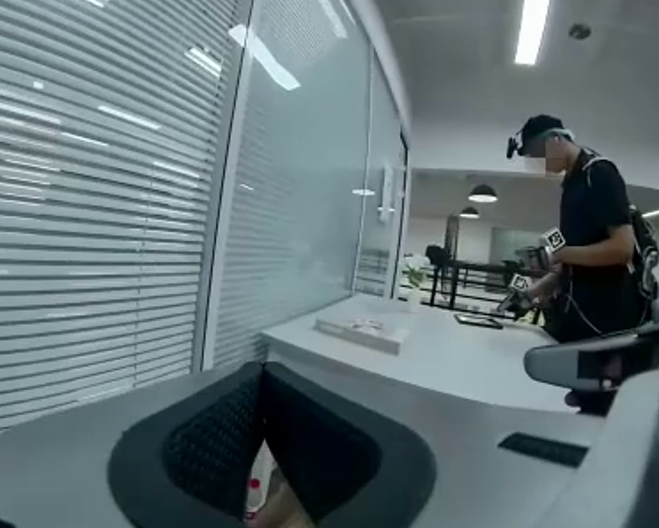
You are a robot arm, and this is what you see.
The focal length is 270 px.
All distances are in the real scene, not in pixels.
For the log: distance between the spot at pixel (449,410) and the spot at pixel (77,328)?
72.9 centimeters.

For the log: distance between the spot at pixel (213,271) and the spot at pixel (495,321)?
127.5 centimeters.

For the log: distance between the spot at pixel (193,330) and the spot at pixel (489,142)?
365.5 centimeters.

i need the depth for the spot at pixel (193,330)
52.8 centimeters.

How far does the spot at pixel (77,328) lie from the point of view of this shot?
29.7 centimeters.

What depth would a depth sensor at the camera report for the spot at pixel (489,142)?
293.4 centimeters.

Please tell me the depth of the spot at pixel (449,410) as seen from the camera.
55.9 centimeters.

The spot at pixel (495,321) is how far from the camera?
123.2 centimeters.

